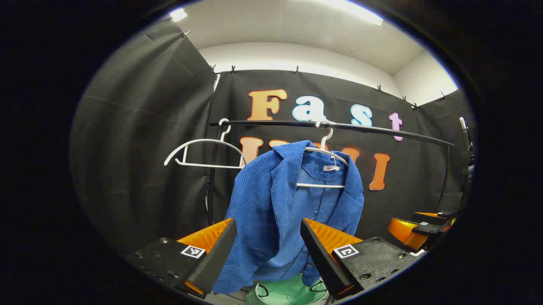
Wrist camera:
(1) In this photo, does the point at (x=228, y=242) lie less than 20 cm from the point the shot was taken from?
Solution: Yes.
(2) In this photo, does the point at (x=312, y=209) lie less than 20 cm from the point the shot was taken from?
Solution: No.
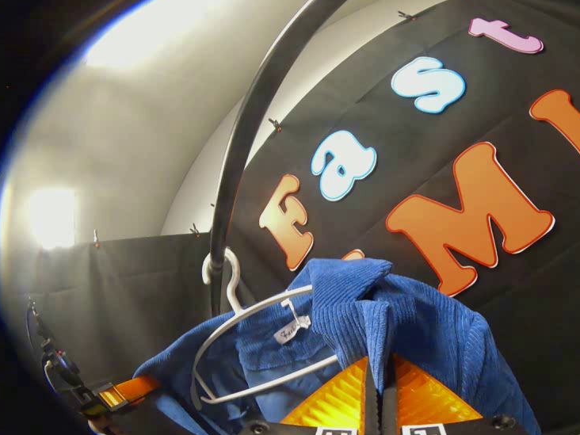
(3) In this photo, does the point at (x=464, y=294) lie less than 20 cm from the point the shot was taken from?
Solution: No.
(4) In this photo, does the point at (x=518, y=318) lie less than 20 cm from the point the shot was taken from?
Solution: No.
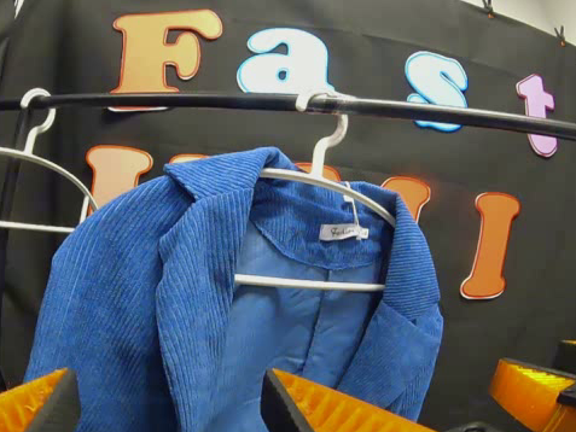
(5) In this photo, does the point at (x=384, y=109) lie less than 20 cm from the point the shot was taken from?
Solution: No.
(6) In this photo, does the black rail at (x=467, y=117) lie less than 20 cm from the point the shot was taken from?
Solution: No.
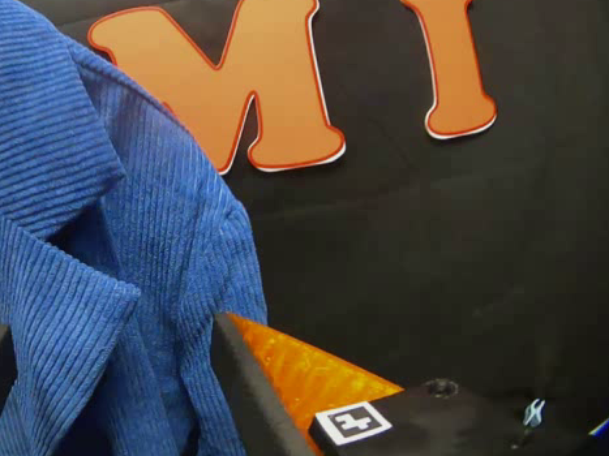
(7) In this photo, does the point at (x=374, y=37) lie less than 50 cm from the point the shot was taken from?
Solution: No.
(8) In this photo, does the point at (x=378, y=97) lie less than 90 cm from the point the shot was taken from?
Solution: Yes.
